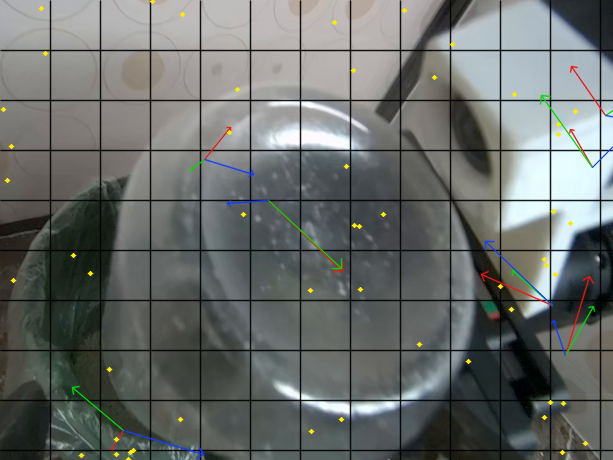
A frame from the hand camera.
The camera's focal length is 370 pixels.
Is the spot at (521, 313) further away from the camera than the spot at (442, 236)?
yes
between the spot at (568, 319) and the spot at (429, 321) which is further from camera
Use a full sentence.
Of the spot at (568, 319) and the spot at (429, 321), the one sitting further away is the spot at (568, 319).
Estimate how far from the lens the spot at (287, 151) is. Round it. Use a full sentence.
The z-distance from the camera to the spot at (287, 151) is 7 centimetres.
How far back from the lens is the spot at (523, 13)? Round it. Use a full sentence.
The distance from the camera to the spot at (523, 13) is 8 centimetres.
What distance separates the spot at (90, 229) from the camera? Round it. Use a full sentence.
Looking through the camera, the spot at (90, 229) is about 27 centimetres away.
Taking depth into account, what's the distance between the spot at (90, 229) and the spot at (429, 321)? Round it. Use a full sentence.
The actual distance between the spot at (90, 229) and the spot at (429, 321) is close to 28 centimetres.
